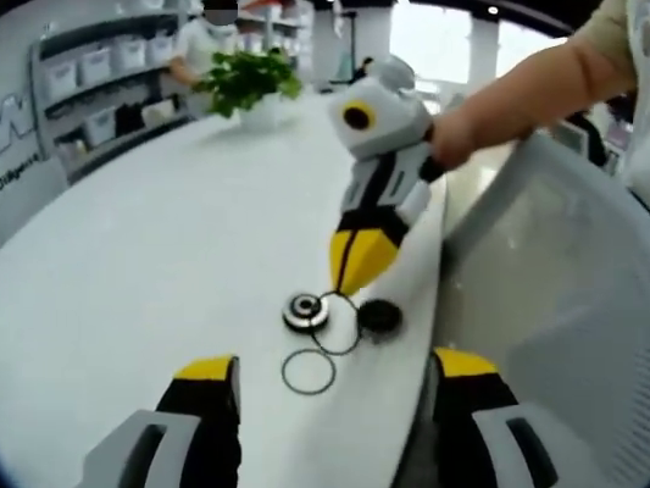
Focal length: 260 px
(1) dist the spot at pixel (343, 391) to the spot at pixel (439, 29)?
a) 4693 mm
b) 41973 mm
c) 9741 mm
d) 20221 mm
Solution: a
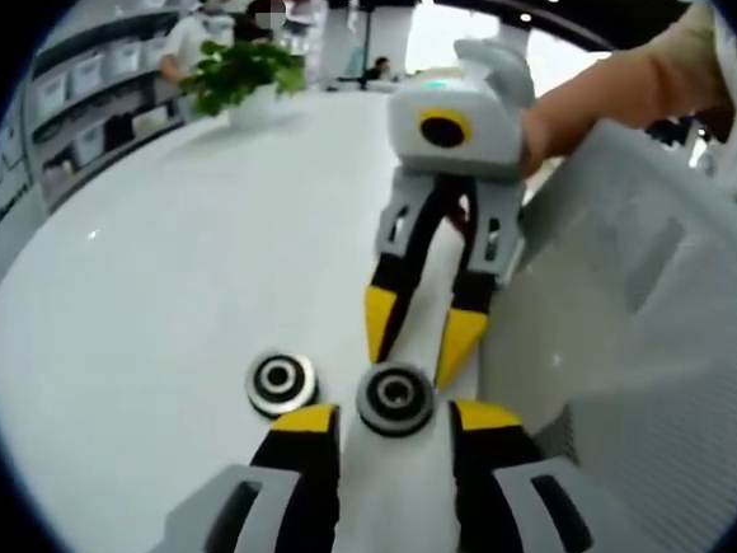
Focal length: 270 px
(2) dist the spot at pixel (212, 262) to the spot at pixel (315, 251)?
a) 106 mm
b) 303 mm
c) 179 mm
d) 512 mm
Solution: a
